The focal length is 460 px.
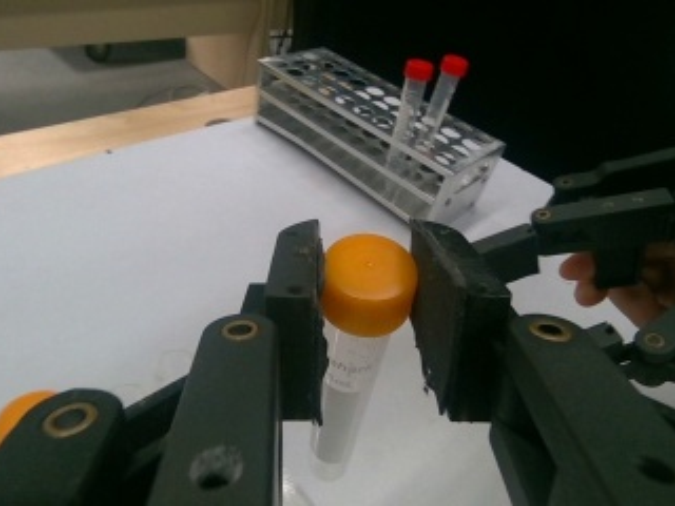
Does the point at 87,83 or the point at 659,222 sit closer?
the point at 659,222

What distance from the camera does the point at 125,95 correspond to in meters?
1.880

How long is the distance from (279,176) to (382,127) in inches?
4.40

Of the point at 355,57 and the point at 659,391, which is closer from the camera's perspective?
the point at 659,391

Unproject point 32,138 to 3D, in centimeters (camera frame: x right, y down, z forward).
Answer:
(-30.8, -11.6, 44.7)

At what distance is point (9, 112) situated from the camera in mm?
1618

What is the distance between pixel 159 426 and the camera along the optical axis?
0.071 metres

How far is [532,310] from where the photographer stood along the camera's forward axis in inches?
14.92

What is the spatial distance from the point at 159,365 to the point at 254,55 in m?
1.782

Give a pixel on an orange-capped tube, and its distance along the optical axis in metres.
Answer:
(357,325), 0.099 metres

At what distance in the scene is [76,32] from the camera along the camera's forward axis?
1.347 m

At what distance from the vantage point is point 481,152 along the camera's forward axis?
415 millimetres

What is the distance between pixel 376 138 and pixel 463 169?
0.316 feet

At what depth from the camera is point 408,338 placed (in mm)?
332

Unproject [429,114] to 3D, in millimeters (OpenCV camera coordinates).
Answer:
(84, -127, 425)

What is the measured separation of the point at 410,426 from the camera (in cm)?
28.1

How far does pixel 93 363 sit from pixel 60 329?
35 millimetres

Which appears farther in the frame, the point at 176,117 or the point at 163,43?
the point at 163,43
